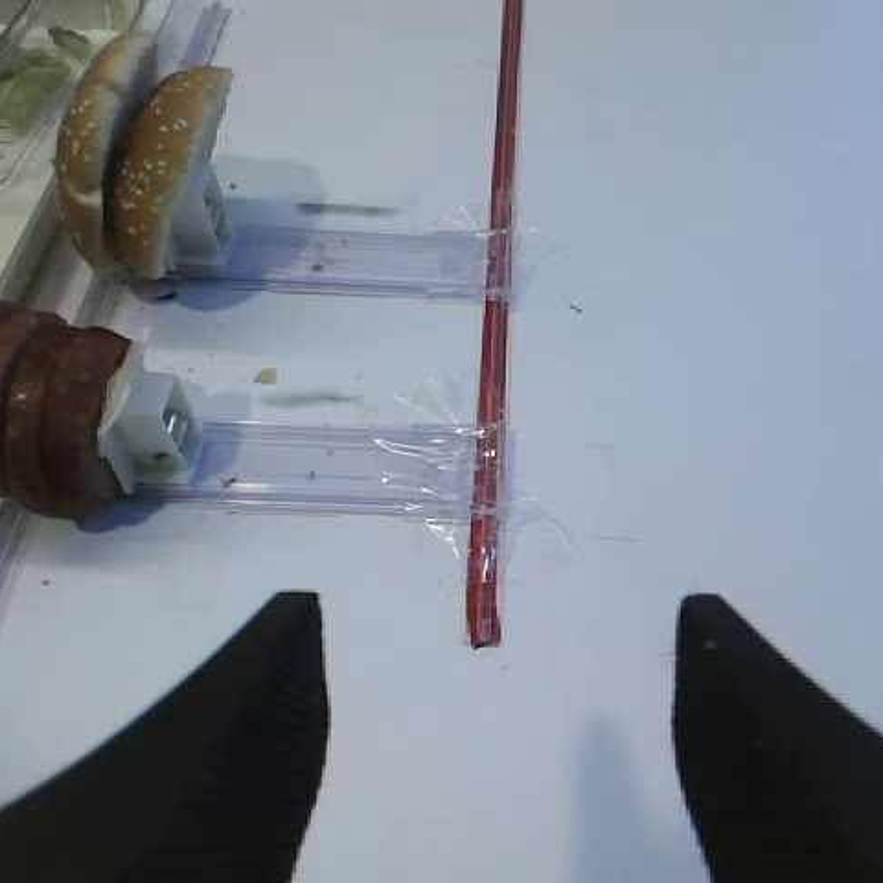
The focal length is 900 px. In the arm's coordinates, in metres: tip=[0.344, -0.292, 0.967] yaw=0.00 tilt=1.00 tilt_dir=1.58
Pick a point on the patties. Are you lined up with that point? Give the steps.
Patties: pixel (15, 405)
Going straight down, the gripper lands at: (498, 844)
Offset right in the picture ≈ -0.149 m
Offset up in the picture ≈ 0.112 m
Picture right, in the arm's axes = (cos(yaw), sin(yaw)) = (cos(0.00), sin(0.00)) = (1.000, 0.000)
Picture up, in the arm's axes = (-sin(yaw), cos(yaw)) = (0.000, 1.000)
Move = offset right × picture right + offset up × picture up = -0.149 × (1.000, 0.000) + 0.112 × (0.000, 1.000) = (-0.149, 0.112) m
Target = tip + move = (0.344, -0.292) + (-0.149, 0.112) = (0.195, -0.180) m
Distance to move = √((-0.149)² + 0.112²) = 0.186 m
Lined up (within 0.02 m)? 0.186 ≥ 0.02, so no
